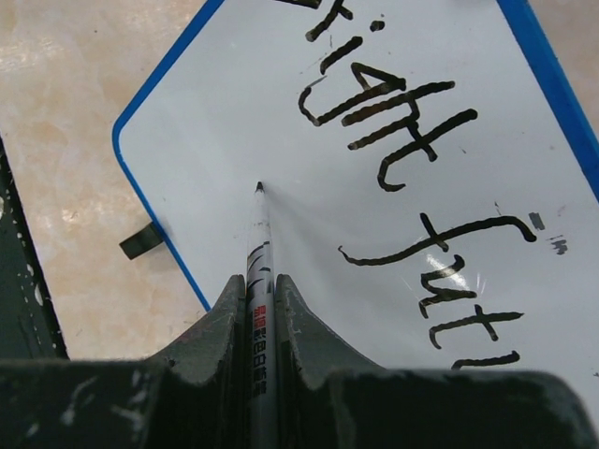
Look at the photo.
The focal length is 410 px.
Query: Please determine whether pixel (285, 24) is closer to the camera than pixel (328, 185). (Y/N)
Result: Y
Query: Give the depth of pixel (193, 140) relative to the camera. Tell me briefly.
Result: Along the camera's viewing axis, pixel (193, 140) is 19.8 centimeters out.
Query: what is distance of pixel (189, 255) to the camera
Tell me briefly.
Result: Along the camera's viewing axis, pixel (189, 255) is 24.2 centimeters out.
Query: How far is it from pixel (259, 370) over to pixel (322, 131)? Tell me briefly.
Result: The distance separating pixel (259, 370) and pixel (322, 131) is roughly 9.6 centimeters.
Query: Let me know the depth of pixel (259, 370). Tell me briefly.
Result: Along the camera's viewing axis, pixel (259, 370) is 9.2 centimeters out.
